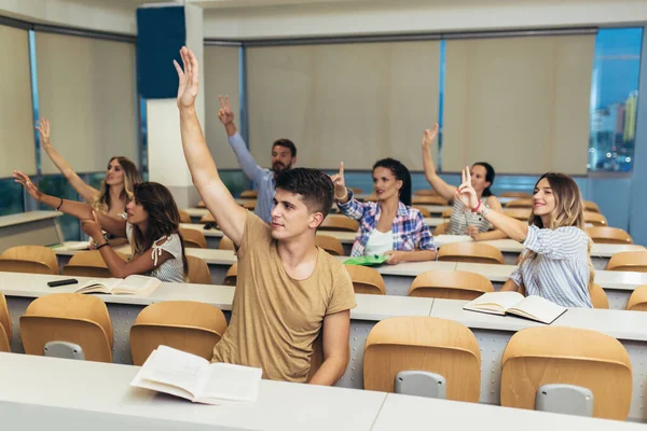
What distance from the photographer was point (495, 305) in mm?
2988

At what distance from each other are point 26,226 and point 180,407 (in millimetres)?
6035

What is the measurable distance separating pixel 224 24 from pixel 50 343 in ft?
24.3

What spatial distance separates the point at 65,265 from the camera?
4480 mm

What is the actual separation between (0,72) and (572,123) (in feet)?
24.8

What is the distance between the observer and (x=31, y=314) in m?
2.98

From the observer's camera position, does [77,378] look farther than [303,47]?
No

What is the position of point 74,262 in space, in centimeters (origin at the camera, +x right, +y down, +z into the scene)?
(-171, 32, 431)

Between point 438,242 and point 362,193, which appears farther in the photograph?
point 362,193

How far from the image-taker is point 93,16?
8.13 m

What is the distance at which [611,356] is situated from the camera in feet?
7.99

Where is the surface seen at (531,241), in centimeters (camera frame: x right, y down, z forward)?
(106, 13, 319)

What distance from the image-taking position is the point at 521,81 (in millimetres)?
9164

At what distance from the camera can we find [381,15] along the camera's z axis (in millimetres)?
8812

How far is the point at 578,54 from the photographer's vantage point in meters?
8.88

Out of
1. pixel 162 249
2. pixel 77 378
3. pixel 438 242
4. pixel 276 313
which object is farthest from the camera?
pixel 438 242

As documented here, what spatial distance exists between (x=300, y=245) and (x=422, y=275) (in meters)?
1.41

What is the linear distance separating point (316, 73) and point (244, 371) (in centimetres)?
827

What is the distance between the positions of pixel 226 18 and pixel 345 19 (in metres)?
1.85

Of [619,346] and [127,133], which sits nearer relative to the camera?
[619,346]

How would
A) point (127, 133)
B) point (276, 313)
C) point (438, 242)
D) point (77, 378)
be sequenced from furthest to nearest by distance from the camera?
point (127, 133) → point (438, 242) → point (276, 313) → point (77, 378)

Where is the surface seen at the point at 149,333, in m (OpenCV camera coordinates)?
(-0.79, 0.53, 2.84)

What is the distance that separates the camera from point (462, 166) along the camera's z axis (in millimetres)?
9547
